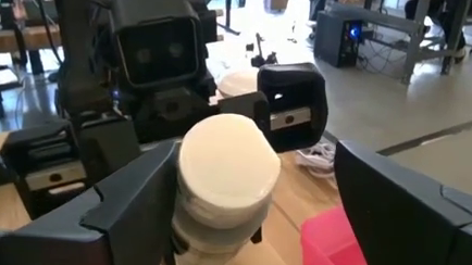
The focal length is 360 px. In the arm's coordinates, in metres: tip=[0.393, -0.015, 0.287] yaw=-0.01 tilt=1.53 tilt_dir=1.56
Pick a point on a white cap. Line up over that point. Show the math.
White cap: at (227, 177)
Where the gripper would land: (265, 158)
Gap right in the image ≈ -0.011 m
Gap up in the image ≈ -0.016 m
Image right, in the arm's axes = (cos(yaw), sin(yaw)) = (cos(-0.01), sin(-0.01)) = (1.000, -0.010)
Image up, in the arm's axes = (-sin(yaw), cos(yaw)) = (0.010, 1.000)
Move = gap right × image right + gap up × image up = -0.011 × (1.000, -0.010) + (-0.016) × (0.010, 1.000) = (-0.011, -0.016) m
Target = tip + move = (0.393, -0.015) + (-0.011, -0.016) = (0.382, -0.031) m
Length of the move = √((-0.011)² + (-0.016)²) = 0.019 m
Lined up before the move (within 0.02 m)? 0.019 < 0.02, so yes
